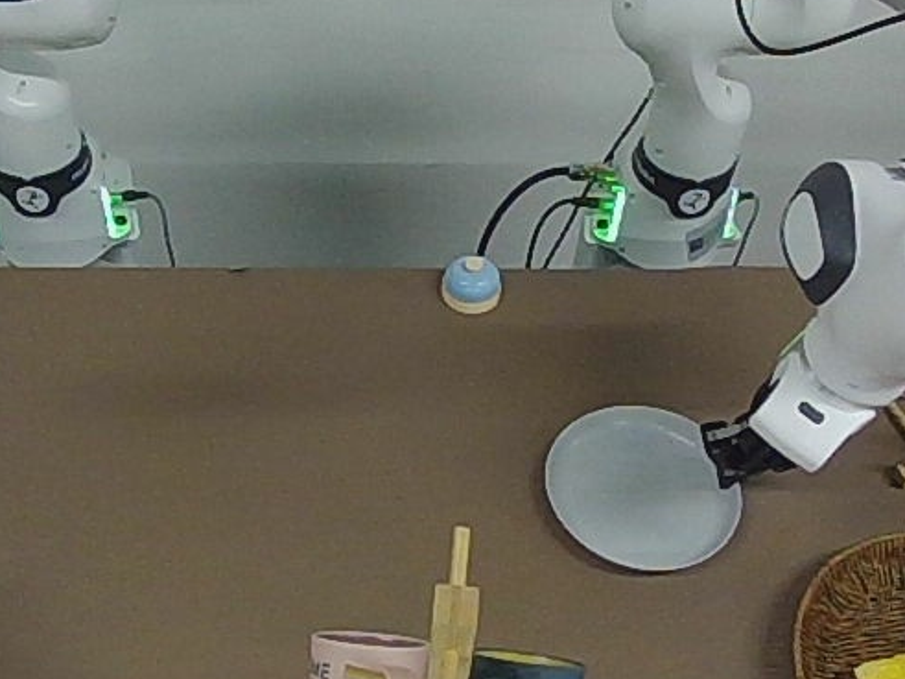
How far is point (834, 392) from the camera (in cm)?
85.4
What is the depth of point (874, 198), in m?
0.81
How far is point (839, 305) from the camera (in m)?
0.82
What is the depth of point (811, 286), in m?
0.84
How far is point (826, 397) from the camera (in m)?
0.86
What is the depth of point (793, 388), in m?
0.87
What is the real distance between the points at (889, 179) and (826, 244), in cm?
6.9
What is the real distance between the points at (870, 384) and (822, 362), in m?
0.04
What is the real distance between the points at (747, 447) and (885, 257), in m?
0.24
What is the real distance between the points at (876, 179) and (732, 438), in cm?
24.4
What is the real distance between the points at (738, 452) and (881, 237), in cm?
25.7
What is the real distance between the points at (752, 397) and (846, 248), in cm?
17.0
